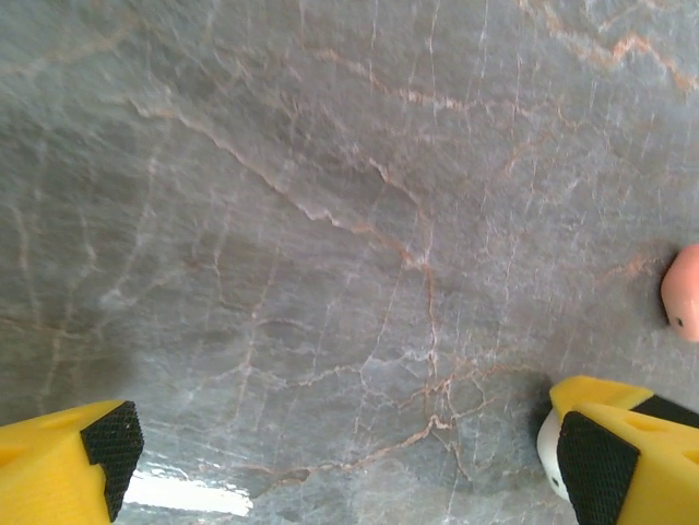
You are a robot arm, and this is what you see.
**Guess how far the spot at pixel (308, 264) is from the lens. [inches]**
The spot at pixel (308, 264) sits about 4.9 inches away.

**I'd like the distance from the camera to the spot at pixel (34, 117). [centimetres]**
Maybe 8.5 centimetres.

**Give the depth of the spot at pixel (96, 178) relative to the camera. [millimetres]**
The depth is 93 millimetres.

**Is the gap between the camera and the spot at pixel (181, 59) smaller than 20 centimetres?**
Yep

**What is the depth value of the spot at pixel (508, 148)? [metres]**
About 0.161 metres.

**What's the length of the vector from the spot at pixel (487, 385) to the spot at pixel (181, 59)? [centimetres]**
Roughly 16.3 centimetres in a straight line.

